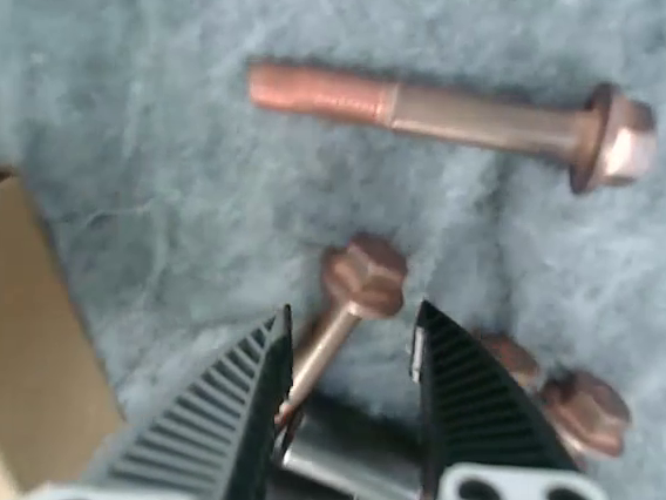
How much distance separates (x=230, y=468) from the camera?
3.28 inches

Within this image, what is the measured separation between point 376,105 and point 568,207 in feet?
0.158

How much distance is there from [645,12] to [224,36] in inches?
3.38

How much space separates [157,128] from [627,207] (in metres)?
0.108

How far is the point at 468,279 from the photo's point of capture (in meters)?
0.126

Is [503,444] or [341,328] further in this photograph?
[341,328]

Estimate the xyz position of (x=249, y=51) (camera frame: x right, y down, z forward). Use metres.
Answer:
(-0.018, -0.043, 0.115)

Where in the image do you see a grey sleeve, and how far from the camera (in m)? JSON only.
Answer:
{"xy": [342, 454], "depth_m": 0.136}

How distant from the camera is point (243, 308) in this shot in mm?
137

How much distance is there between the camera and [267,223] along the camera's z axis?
12.8 cm

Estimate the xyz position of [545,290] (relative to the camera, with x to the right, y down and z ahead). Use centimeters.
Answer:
(5.0, 0.9, 12.4)

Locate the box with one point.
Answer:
[20,325]

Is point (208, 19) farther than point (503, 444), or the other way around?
point (208, 19)

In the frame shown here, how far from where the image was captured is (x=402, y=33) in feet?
0.364

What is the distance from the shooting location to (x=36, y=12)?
11.8 centimetres

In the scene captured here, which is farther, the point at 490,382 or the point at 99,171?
the point at 99,171

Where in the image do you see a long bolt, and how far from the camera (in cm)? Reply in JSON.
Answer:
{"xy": [443, 114], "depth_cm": 10.8}

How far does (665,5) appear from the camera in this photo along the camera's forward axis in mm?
102

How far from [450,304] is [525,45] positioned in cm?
6.0

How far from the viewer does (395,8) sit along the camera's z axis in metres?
0.109
